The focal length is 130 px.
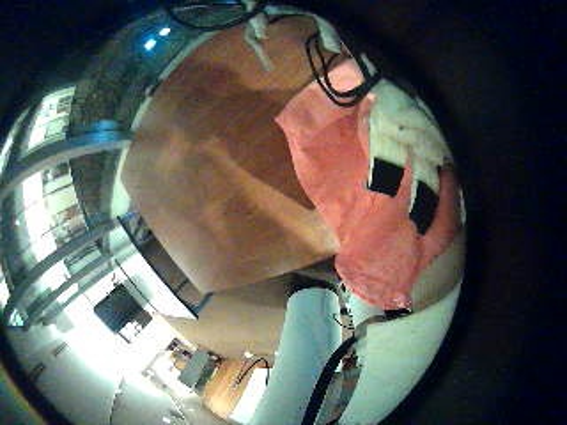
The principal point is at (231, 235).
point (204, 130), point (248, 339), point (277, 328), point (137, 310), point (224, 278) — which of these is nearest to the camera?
point (204, 130)

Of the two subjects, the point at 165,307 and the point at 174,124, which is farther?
the point at 165,307

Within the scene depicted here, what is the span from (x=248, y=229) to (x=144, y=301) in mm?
1779

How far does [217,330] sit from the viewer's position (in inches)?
107.15

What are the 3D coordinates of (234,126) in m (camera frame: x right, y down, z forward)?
(0.008, -0.208, 0.207)

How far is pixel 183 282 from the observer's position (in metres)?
1.624

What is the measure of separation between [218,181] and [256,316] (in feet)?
6.708

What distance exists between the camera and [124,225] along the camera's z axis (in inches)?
24.96

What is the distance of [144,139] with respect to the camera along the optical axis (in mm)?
298

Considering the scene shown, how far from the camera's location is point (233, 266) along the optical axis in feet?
1.215

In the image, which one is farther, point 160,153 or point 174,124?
point 160,153

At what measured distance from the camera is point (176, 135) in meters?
0.259

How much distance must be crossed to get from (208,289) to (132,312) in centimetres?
508.7

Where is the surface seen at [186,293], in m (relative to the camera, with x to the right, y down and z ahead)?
(-0.813, 1.073, 2.288)

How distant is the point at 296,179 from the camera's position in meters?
0.211

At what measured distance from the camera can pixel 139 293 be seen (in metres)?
1.217

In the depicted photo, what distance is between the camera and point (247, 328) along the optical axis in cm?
209.4

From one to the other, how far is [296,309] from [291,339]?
0.907ft

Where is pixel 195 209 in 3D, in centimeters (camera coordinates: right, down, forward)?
(-9.0, -6.8, 33.5)

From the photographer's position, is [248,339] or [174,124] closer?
[174,124]

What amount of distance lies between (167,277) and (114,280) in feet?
8.111

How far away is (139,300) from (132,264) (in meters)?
1.139

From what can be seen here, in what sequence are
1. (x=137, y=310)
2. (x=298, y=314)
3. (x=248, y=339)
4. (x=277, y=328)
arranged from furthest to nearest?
(x=137, y=310) → (x=248, y=339) → (x=277, y=328) → (x=298, y=314)
